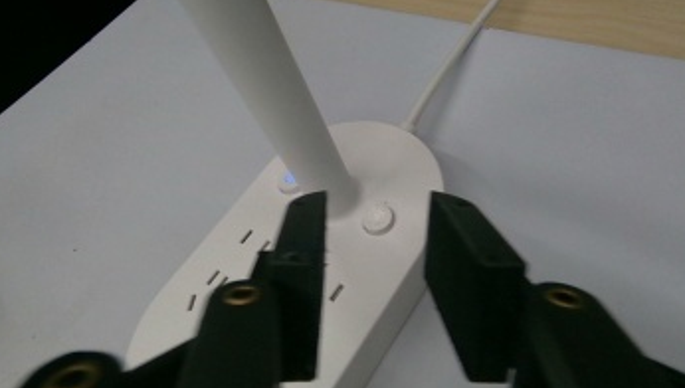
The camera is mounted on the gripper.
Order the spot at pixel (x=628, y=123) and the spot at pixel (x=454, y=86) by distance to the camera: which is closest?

The spot at pixel (x=628, y=123) is nearer.

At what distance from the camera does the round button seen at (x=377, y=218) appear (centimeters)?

18.5 cm.

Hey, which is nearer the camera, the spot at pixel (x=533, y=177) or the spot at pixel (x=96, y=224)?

Closer: the spot at pixel (x=533, y=177)

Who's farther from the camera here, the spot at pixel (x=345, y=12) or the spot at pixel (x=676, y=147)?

The spot at pixel (x=345, y=12), by depth.

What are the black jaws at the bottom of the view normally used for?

Gripping objects

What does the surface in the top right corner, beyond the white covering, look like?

It is a light tan surface that looks like wood.

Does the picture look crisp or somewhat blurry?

Somewhat blurry

